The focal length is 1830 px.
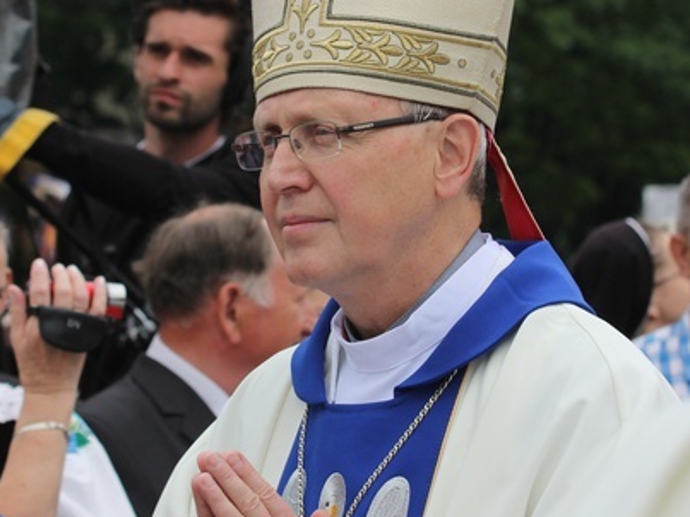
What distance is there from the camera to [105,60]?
891 inches

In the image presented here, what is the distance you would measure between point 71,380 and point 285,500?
63.1 inches

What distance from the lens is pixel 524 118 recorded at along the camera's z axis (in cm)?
2383

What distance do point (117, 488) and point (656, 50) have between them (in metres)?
19.2

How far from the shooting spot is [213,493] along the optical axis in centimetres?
288

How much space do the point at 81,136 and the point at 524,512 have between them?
2.79 meters

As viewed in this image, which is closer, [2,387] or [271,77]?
[271,77]

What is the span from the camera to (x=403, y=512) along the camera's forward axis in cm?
303

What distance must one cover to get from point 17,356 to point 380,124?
1615mm

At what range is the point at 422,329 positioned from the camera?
314cm

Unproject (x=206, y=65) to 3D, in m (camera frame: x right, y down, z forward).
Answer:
(-0.46, -0.63, 5.99)

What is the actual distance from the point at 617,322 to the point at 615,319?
0.06ft

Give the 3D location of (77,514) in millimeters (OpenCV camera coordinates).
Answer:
(-661, 633, 4525)

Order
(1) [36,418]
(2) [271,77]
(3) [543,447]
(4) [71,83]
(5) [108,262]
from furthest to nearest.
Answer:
(4) [71,83], (5) [108,262], (1) [36,418], (2) [271,77], (3) [543,447]

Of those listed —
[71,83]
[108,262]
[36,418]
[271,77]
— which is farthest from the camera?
[71,83]

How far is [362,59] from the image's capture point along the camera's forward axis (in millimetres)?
3295

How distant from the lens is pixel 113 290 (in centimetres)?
461

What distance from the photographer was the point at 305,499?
3213mm

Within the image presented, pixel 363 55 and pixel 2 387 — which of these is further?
pixel 2 387

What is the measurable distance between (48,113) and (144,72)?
757 millimetres

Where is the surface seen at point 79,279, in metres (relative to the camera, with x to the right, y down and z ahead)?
(-0.66, 0.05, 4.51)

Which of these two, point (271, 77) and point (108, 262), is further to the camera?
point (108, 262)

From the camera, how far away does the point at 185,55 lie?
598cm
